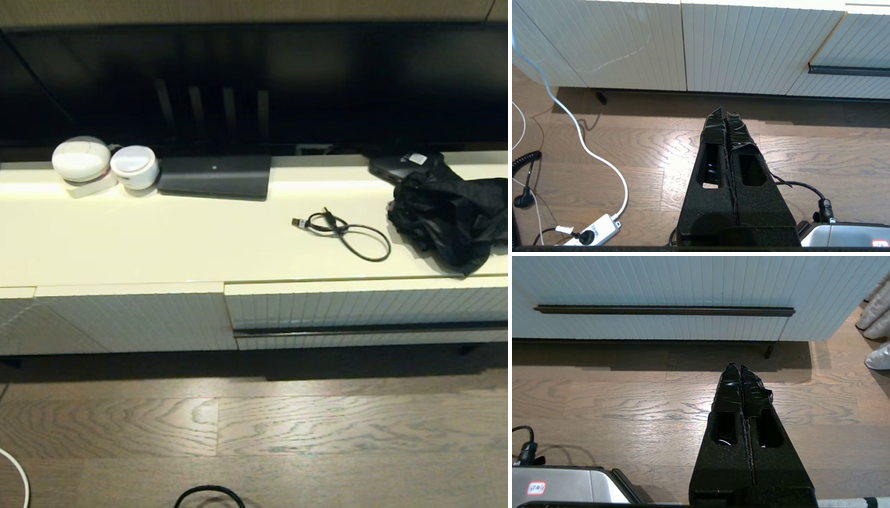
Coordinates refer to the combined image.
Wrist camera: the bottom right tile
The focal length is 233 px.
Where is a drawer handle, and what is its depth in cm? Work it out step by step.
Pixel: (664, 310)
Opposite edges: (533, 308), (795, 312)
Size in pixels = √((795 - 533)² + (312 - 308)²) = 262 px
Physical size ≈ 60.3 cm
Distance = focal length · physical size / size in pixels = 233 · 60.3 / 262 = 53.6 cm
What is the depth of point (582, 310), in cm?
53.1
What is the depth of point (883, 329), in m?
0.760
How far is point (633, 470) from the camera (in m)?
0.664
